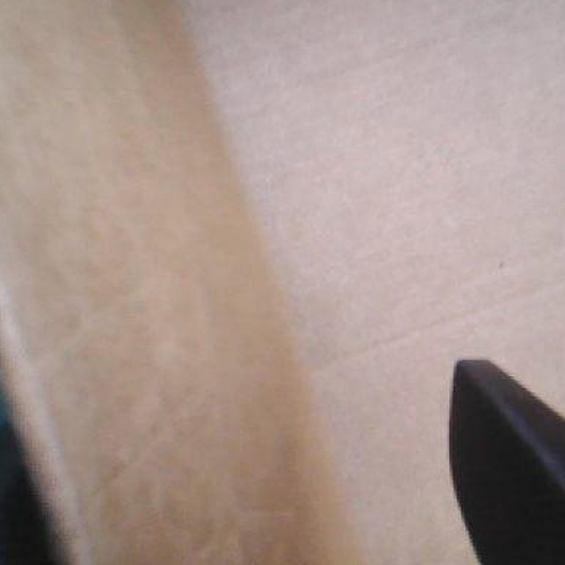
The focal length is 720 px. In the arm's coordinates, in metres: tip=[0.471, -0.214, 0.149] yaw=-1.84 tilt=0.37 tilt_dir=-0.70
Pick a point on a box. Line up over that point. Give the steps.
Box: at (264, 167)
Spot straight below the gripper: (232, 344)
Gap right in the picture ≈ 0.009 m
Gap up in the picture ≈ 0.046 m
Picture right, in the arm's axes = (cos(yaw), sin(yaw)) = (cos(-1.84), sin(-1.84)) = (-0.266, -0.964)
Picture up, in the arm's axes = (-sin(yaw), cos(yaw)) = (0.964, -0.266)
Move = gap right × picture right + gap up × picture up = 0.009 × (-0.266, -0.964) + 0.046 × (0.964, -0.266) = (0.042, -0.021) m
New position = tip + move = (0.471, -0.214) + (0.042, -0.021) = (0.513, -0.235) m
Distance to move = √(0.042² + (-0.021)²) = 0.047 m
Lined up before the move (within 0.02 m)? 0.047 ≥ 0.02, so no
